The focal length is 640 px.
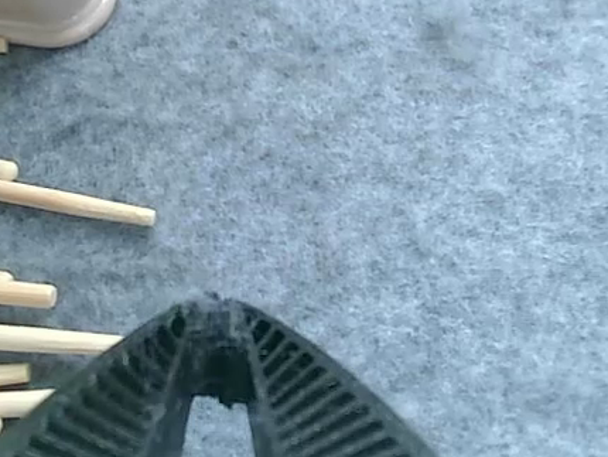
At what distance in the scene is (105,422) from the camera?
8.9cm

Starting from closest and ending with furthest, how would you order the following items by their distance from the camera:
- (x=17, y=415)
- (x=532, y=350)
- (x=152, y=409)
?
(x=152, y=409) → (x=17, y=415) → (x=532, y=350)

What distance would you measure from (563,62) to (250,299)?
0.118 metres

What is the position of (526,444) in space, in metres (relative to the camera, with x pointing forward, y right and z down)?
(0.160, 0.053, 0.051)

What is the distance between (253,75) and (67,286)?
7.8cm

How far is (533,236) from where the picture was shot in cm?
17.6

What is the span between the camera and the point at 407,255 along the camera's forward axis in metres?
0.171

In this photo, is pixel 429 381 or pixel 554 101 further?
pixel 554 101

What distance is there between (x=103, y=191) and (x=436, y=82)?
10.0 centimetres

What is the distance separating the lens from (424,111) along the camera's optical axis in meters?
0.185

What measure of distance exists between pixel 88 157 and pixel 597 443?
0.147 m

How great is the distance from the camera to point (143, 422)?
0.090 m

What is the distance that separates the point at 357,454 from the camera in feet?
0.282

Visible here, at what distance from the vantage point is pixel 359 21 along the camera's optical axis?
0.193 meters

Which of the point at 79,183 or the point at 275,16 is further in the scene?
the point at 275,16

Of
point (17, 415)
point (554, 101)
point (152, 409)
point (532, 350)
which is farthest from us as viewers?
point (554, 101)

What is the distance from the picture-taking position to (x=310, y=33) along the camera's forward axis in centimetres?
19.0

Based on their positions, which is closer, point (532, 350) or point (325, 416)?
point (325, 416)

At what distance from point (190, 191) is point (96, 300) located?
1.46 inches

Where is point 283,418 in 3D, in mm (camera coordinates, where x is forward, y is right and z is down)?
(93, -3, 27)

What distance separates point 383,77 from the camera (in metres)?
0.187

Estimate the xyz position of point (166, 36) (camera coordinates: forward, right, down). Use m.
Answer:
(0.185, -0.041, -0.057)

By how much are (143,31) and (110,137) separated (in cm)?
3.6
